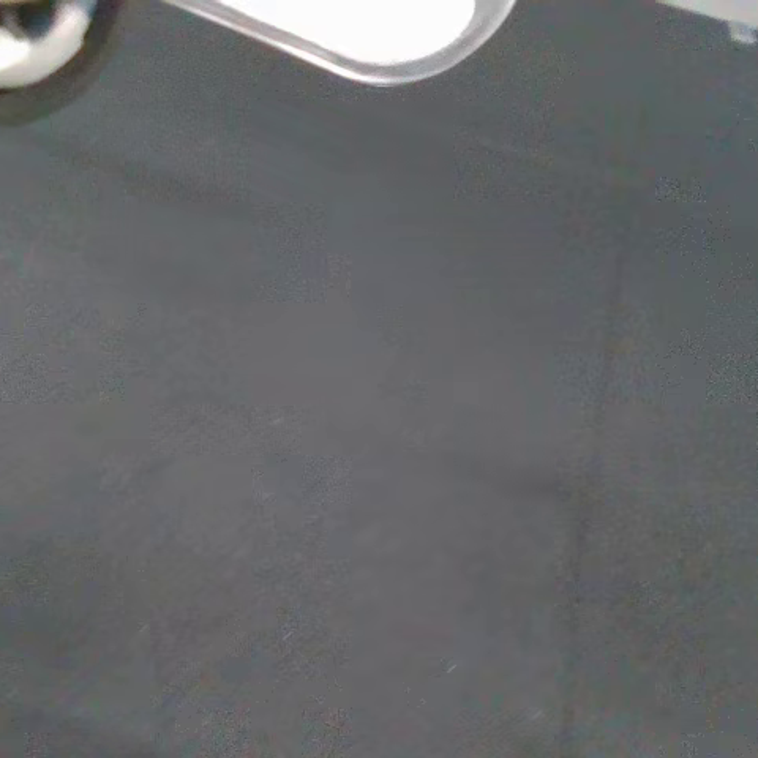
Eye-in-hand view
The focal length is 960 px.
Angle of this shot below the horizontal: 42°
